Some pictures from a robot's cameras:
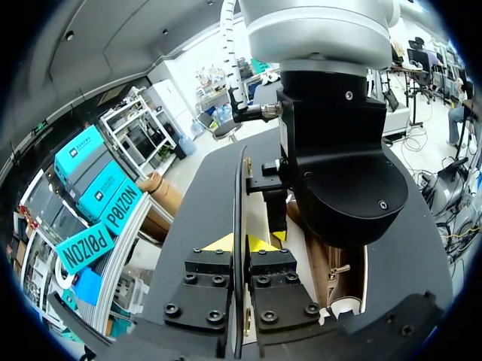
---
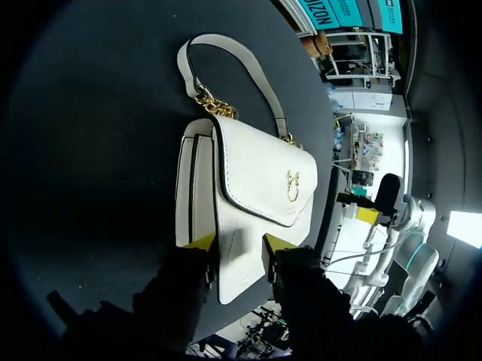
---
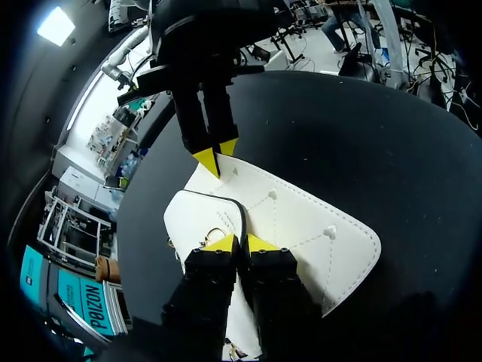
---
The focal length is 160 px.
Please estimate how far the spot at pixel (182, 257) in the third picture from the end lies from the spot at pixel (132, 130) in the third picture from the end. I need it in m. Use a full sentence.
Measured in 3D, the distance from the spot at pixel (182, 257) in the third picture from the end to the spot at pixel (132, 130) in the third picture from the end is 3.201 m.
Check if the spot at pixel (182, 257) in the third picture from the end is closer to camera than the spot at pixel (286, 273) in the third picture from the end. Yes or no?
No
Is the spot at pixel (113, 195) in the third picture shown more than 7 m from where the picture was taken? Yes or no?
No
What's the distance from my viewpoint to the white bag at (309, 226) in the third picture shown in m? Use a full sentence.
The white bag at (309, 226) in the third picture shown appears at a camera distance of 0.089 m.
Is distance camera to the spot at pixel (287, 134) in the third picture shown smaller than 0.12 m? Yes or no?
No
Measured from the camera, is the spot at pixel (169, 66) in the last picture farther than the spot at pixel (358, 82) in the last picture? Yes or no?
No
